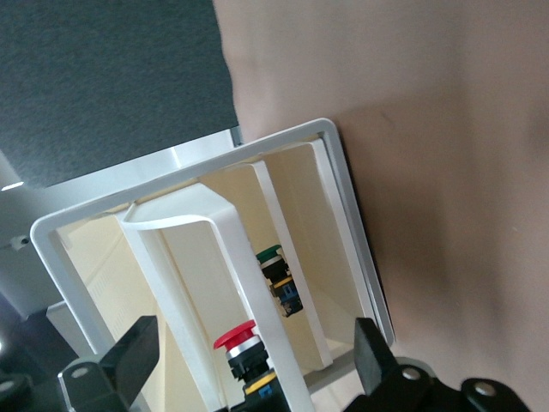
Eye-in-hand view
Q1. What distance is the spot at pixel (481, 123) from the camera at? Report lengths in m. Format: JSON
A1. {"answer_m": 0.188}

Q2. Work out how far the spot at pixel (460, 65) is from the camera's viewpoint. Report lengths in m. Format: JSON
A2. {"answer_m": 0.187}

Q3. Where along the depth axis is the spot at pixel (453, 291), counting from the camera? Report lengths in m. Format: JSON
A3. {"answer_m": 0.264}

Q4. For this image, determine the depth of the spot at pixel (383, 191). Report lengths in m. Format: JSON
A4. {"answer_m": 0.307}

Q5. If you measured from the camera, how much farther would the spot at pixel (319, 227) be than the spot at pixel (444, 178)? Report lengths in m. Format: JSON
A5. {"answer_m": 0.200}

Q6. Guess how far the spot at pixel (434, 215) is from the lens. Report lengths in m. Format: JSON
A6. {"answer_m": 0.253}

